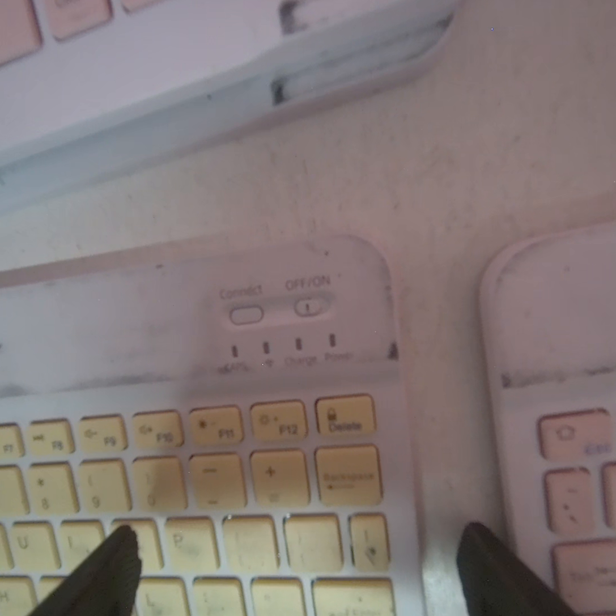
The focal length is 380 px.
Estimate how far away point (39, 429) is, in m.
0.112
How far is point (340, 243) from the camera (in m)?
0.089
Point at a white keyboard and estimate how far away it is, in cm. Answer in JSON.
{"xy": [4, 413], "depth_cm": 11.4}
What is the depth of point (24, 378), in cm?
11.1
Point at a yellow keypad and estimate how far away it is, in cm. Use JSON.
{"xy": [215, 423], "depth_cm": 10.2}
